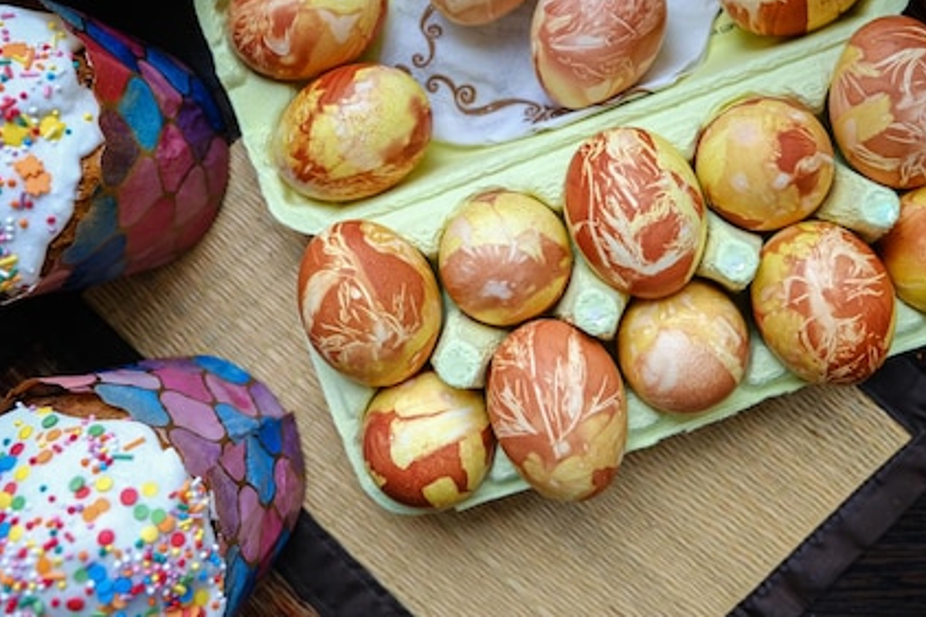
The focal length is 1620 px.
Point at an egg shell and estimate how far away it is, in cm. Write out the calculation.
Location: (558, 409)
Edges: (532, 319), (584, 499)
Size in pixels = sqrt((584 - 532)^2 + (499 - 319)^2) = 187 px
Physical size ≈ 6.1 cm
Distance = focal length * physical size / size in pixels = 1620 * 6.1 / 187 = 52.8 cm
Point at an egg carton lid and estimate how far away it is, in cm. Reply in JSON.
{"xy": [661, 113], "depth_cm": 55.7}
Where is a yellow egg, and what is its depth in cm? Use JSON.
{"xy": [306, 14], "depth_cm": 54.3}
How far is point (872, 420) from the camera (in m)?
0.602
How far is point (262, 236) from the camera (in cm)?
60.2
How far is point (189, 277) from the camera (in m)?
0.604
